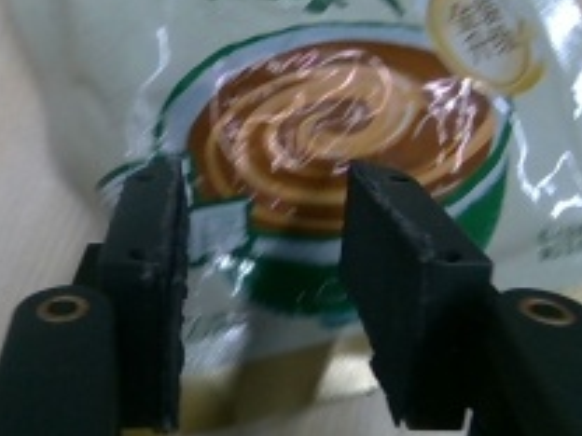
Could you check if the spot at (370, 124) is closer to the camera than 9 cm?
(a) Yes
(b) No

b

distance from camera to the glossy white-and-green printed plastic pouch @ (348, 104)?
(a) 1.4 cm
(b) 11.6 cm
(c) 5.7 cm
(d) 2.8 cm

b

Depth of the spot at (194, 426) from the viewer?
(a) 48.4 cm
(b) 23.5 cm
(c) 100.1 cm
(d) 11.4 cm

d

Measure how far the spot at (446, 99) and the spot at (295, 387) are from each other.
(a) 6.2 cm
(b) 10.7 cm

a

Estimate the camera's range to the spot at (32, 233).
(a) 59.6 cm
(b) 35.0 cm
(c) 12.1 cm
(d) 20.6 cm

c

How far is the spot at (325, 79) from me, looking through this camera?
(a) 6.6 cm
(b) 11.7 cm

b

